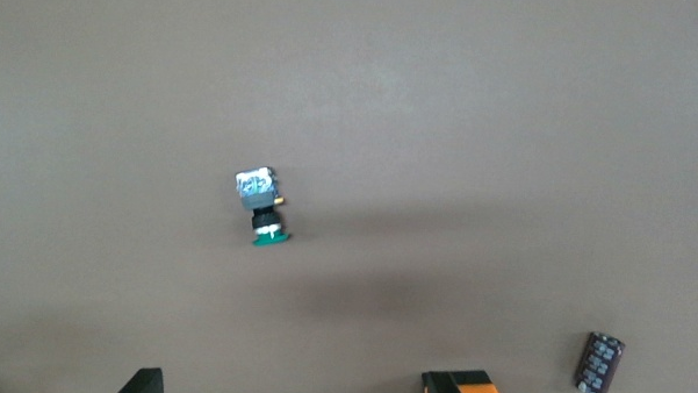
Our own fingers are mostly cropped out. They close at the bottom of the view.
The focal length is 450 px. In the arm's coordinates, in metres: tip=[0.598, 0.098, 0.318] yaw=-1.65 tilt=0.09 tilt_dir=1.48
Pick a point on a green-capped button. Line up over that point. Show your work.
Green-capped button: pixel (261, 207)
Going straight down, the gripper lands at: (343, 240)
Offset right in the image ≈ -0.082 m
Offset up in the image ≈ 0.039 m
Image right, in the arm's axes = (cos(yaw), sin(yaw)) = (cos(-1.65), sin(-1.65)) = (-0.079, -0.997)
Image up, in the arm's axes = (-sin(yaw), cos(yaw)) = (0.997, -0.079)
Move = offset right × image right + offset up × image up = -0.082 × (-0.079, -0.997) + 0.039 × (0.997, -0.079) = (0.045, 0.079) m
Target = tip + move = (0.598, 0.098) + (0.045, 0.079) = (0.643, 0.177) m
Length of the move = √(0.045² + 0.079²) = 0.091 m
Lined up before moving (within 0.02 m)? 0.091 ≥ 0.02, so no
